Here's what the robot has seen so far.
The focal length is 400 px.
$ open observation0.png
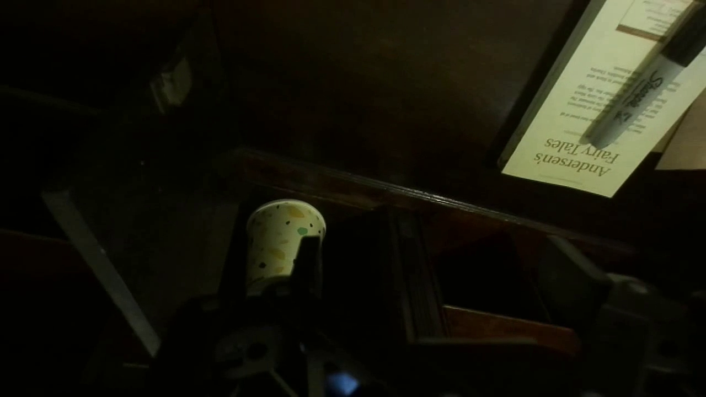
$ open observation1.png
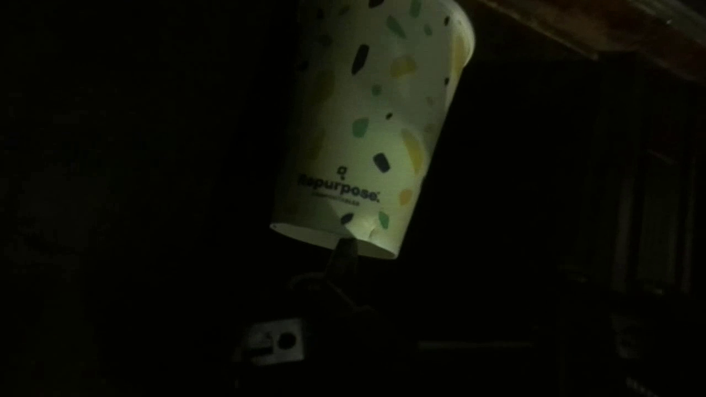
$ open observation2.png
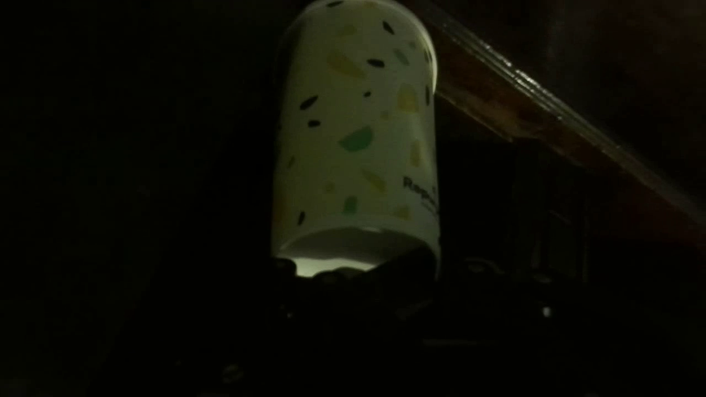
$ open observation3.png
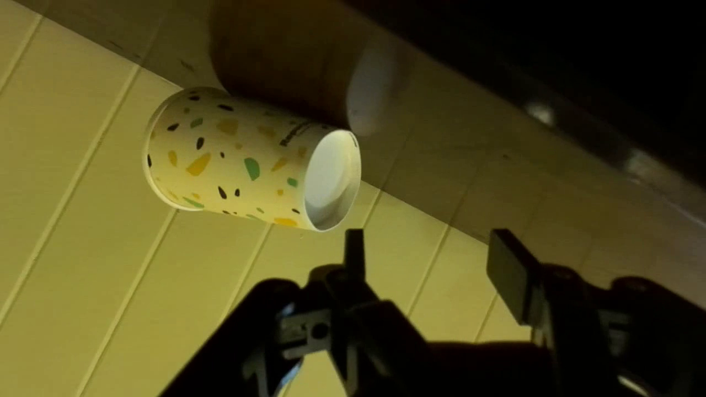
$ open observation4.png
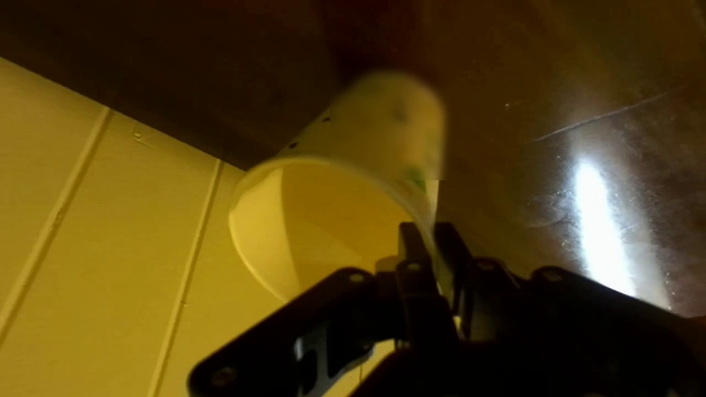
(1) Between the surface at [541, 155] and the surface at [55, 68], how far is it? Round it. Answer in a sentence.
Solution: I get 30 cm.
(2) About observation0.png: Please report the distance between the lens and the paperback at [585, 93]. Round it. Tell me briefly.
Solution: 35 cm.
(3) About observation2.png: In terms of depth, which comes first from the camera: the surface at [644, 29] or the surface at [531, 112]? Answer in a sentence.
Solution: The closer one is the surface at [644, 29].
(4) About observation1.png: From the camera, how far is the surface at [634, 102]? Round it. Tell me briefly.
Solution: Estimated at 18 cm.
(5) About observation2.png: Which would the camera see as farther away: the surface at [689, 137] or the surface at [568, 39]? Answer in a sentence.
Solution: That would be the surface at [689, 137].
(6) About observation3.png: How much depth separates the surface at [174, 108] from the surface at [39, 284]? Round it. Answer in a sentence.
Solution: Depth difference is 12 cm.
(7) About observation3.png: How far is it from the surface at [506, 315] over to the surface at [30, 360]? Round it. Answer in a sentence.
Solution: It's about 46 cm.
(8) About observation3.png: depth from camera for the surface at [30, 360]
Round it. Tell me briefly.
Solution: 36 cm, roughly.
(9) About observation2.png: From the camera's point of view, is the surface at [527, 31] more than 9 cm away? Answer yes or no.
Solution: Yes.
